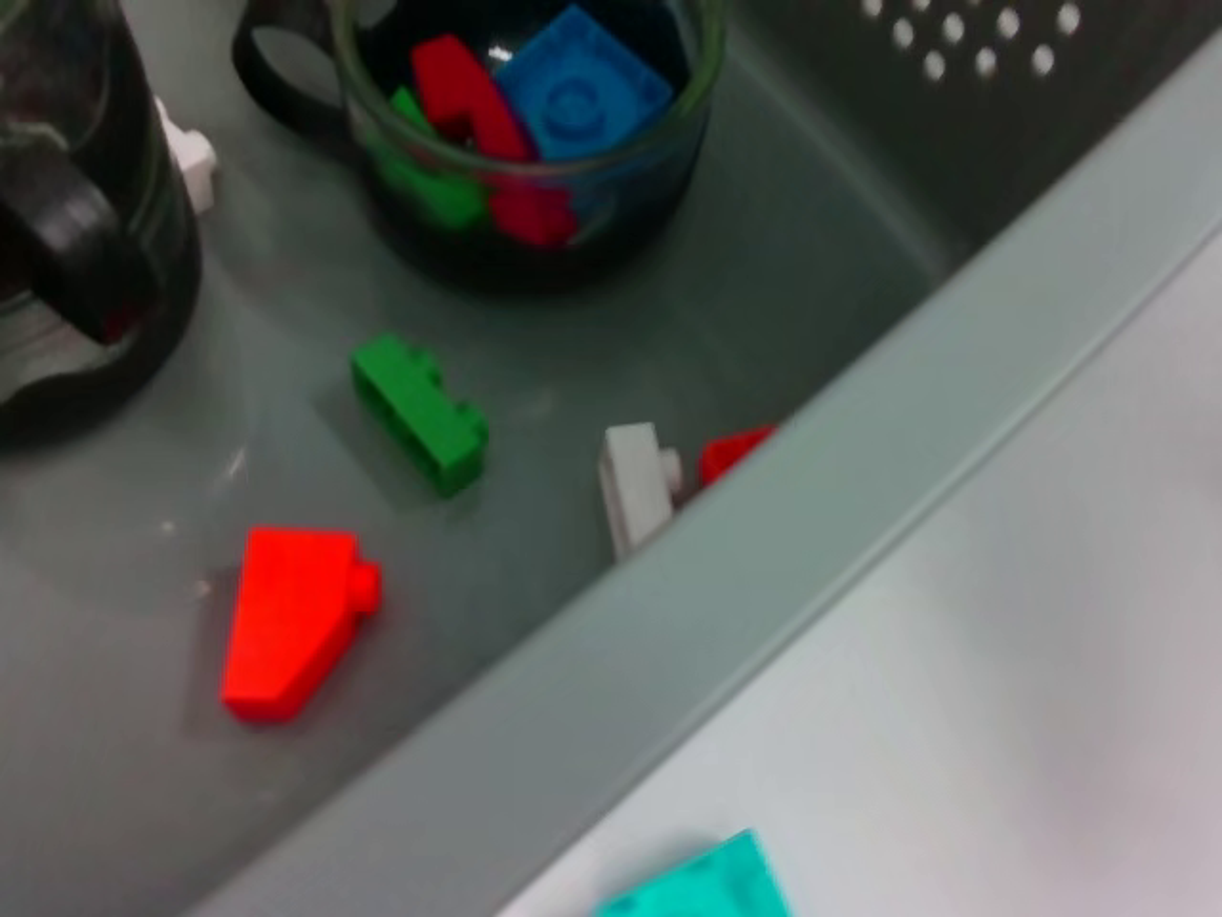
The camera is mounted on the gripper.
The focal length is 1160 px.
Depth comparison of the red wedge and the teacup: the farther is the teacup.
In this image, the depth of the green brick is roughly 0.21 meters.
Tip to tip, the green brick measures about 0.03 meters.
